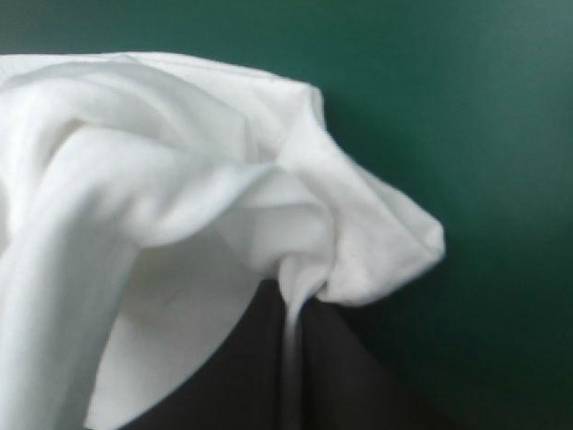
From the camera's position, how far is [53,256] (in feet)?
0.32

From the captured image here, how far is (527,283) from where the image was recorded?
89 millimetres

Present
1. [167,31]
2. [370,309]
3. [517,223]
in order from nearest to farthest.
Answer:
[517,223]
[370,309]
[167,31]

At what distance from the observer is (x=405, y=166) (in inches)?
3.90

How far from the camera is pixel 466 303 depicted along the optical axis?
0.320ft

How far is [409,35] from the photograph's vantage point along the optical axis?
92 mm

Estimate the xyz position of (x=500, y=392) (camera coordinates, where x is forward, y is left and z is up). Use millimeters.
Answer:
(97, -45, -37)

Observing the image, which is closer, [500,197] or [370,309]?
[500,197]

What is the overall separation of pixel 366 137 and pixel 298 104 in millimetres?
18

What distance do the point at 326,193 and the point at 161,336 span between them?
6.3cm

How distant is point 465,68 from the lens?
0.09 meters

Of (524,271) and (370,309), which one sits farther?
(370,309)

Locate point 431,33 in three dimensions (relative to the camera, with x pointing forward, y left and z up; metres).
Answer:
(0.090, -0.029, 0.036)

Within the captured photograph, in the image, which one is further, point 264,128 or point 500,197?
point 264,128

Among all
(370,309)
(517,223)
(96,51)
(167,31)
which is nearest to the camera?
(517,223)

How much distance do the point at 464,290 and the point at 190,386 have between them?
0.06m

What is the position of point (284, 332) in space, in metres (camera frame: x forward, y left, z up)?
(0.100, 0.000, -0.025)

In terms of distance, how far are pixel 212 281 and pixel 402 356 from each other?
5.1cm

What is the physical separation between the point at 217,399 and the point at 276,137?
64 mm

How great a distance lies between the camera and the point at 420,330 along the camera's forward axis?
106 mm

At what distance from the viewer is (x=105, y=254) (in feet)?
0.34

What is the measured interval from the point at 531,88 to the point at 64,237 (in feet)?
0.32

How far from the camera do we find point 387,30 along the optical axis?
0.10 metres
